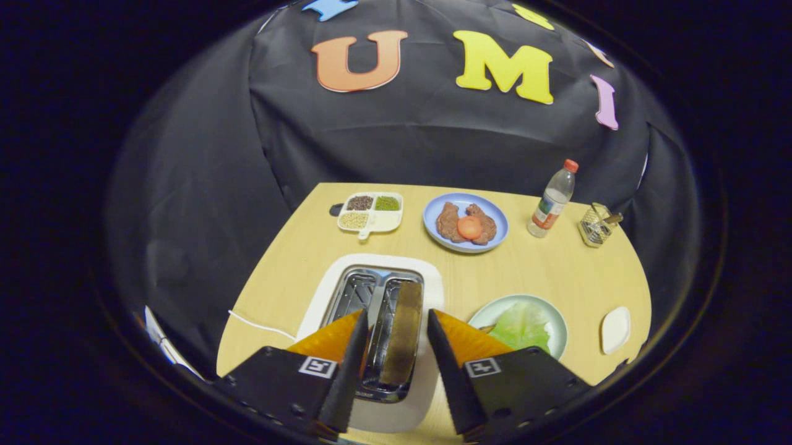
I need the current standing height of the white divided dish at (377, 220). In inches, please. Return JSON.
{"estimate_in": 0.7}

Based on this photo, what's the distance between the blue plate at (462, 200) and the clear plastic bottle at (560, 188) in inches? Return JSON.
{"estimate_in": 10.5}

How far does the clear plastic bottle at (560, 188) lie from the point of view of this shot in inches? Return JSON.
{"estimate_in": 12.6}

